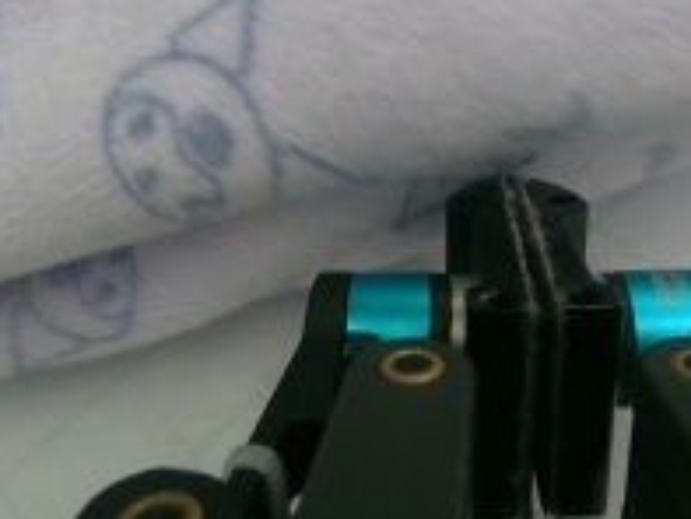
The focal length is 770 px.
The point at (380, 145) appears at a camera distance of 9.2 cm.
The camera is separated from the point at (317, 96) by 8.9 cm.
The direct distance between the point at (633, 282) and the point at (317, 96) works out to 4.1 cm.
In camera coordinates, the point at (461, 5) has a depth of 8.5 cm.
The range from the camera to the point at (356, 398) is 6.6 cm.
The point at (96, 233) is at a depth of 9.9 cm.
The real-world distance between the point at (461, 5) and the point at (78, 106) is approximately 4.7 cm.
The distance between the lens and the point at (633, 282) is 8.0 cm.
